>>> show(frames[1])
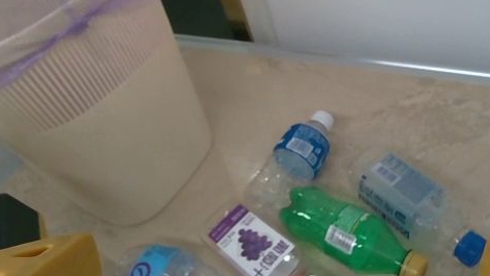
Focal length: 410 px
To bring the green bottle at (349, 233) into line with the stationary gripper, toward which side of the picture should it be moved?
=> left
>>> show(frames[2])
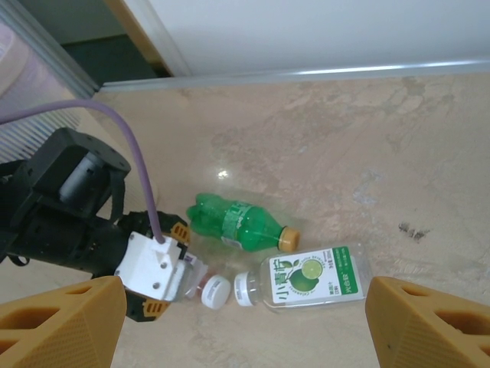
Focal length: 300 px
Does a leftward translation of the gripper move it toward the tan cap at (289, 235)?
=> no
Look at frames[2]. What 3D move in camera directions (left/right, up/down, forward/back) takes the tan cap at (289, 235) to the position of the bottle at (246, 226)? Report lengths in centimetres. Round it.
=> 5 centimetres left; 1 centimetre up; 1 centimetre forward
